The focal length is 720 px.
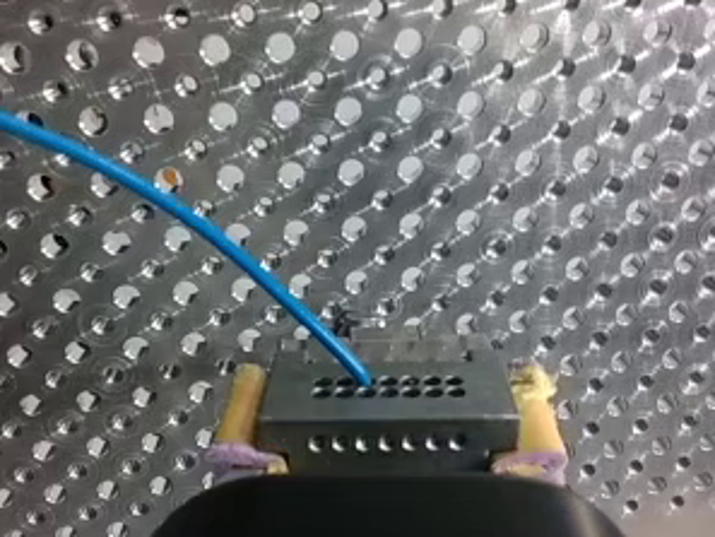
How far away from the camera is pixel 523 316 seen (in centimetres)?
26.7

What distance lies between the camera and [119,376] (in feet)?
0.87

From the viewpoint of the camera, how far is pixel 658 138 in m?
0.24

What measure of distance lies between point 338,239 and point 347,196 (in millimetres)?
16

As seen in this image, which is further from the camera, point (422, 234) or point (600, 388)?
point (600, 388)

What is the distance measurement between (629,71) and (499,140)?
4.7 centimetres

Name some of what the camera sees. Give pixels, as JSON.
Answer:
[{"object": "cable", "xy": [169, 203]}, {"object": "connector", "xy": [386, 415]}]

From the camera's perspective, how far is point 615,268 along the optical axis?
259mm

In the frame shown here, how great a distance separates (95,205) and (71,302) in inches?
1.48

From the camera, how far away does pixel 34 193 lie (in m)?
0.24

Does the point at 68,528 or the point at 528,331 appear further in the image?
the point at 68,528

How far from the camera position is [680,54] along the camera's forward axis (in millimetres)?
236

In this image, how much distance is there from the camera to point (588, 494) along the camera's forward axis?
0.971ft

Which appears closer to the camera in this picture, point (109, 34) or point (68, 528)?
point (109, 34)

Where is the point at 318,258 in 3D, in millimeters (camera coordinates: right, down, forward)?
(-13, -3, 252)

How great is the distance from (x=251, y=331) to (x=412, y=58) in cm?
10.9

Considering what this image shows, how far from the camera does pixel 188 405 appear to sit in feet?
0.89

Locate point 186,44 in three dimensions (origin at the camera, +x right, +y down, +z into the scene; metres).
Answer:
(-0.052, -0.068, 0.225)
